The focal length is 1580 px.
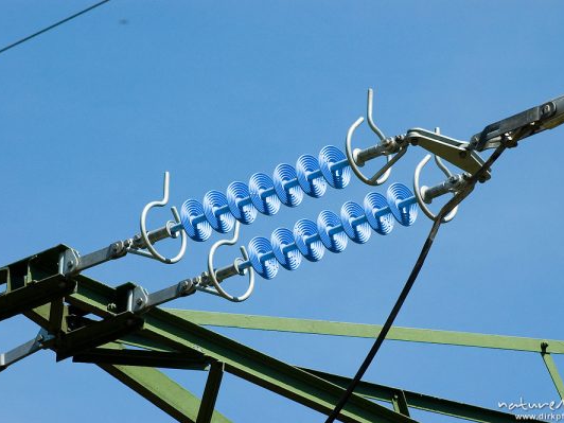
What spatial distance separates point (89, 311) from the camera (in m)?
11.9

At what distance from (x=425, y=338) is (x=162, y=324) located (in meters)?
3.66

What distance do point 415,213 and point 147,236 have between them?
192 centimetres

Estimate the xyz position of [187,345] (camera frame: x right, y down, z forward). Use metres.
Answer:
(-0.75, 1.06, 12.49)

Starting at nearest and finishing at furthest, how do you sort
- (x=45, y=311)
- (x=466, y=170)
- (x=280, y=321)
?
(x=466, y=170) → (x=45, y=311) → (x=280, y=321)

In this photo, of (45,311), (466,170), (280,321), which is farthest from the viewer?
(280,321)

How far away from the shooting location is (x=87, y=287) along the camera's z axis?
11.9 meters

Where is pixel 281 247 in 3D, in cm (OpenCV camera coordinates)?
(0, 26, 1146)

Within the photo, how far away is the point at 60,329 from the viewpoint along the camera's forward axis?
11940mm

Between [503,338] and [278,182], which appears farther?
[503,338]

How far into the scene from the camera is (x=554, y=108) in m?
9.44

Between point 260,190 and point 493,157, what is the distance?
7.17ft

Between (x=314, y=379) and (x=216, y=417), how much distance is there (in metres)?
0.87

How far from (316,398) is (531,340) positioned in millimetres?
3523

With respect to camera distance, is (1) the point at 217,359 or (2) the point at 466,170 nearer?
(2) the point at 466,170

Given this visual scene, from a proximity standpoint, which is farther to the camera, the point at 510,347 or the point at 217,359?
the point at 510,347

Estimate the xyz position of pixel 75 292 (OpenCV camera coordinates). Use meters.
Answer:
(-1.53, 0.60, 11.75)

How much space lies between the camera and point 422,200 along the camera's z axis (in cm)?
1027

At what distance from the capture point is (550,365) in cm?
1581

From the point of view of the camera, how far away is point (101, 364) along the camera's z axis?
1242cm

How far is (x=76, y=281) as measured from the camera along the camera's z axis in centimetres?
1178

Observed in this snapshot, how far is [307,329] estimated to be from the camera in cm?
1441

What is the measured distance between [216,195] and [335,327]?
11.3 feet
